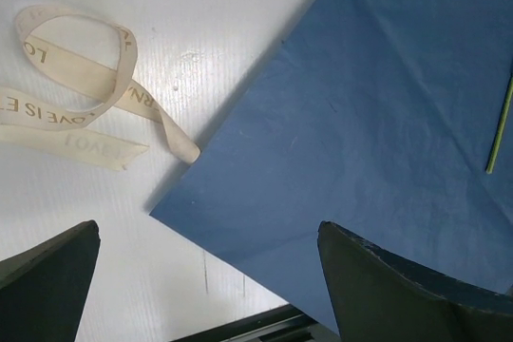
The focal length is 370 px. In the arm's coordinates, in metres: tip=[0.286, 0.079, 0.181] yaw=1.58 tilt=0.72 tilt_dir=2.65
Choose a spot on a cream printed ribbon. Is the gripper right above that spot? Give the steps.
Cream printed ribbon: pixel (7, 115)
Spot straight below the gripper: (130, 158)
Error right in the picture ≈ -0.079 m
Error up in the picture ≈ 0.039 m
Picture right, in the arm's axes = (cos(yaw), sin(yaw)) = (cos(1.58), sin(1.58)) = (-0.009, 1.000)
Picture up, in the arm's axes = (-sin(yaw), cos(yaw)) = (-1.000, -0.009)
Move = error right × picture right + error up × picture up = -0.079 × (-0.009, 1.000) + 0.039 × (-1.000, -0.009) = (-0.038, -0.079) m
Target = tip + move = (0.286, 0.079) + (-0.038, -0.079) = (0.248, 0.000) m
Distance to move = √((-0.038)² + (-0.079)²) = 0.088 m
Lined up (within 0.02 m)? 0.088 ≥ 0.02, so no
